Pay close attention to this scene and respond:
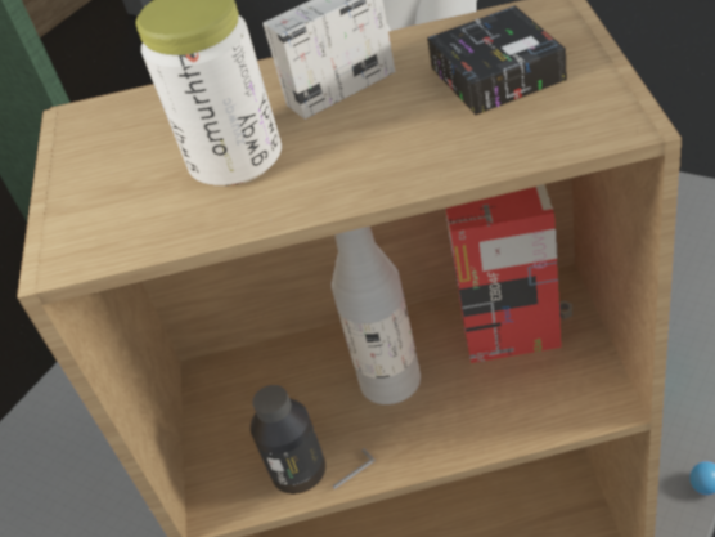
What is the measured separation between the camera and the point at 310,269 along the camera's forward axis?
3.133 feet

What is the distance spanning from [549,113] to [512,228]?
0.160 metres

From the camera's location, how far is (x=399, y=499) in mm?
1210

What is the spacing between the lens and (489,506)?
3.859 feet

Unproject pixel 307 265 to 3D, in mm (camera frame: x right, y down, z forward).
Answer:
(-48, -2, 951)

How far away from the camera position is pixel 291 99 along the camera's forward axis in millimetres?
728

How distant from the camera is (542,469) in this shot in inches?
47.22

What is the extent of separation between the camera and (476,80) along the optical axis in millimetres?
673

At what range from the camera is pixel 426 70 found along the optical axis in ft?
2.447

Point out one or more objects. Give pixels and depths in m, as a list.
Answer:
- ball (706, 478): 1.116 m
- box (497, 59): 0.687 m
- jar (210, 84): 0.621 m

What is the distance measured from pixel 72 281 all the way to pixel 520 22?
0.370m

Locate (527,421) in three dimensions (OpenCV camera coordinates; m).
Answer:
(0.157, 0.141, 0.874)

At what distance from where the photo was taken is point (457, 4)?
1133mm

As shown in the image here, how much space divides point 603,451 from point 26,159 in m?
1.899
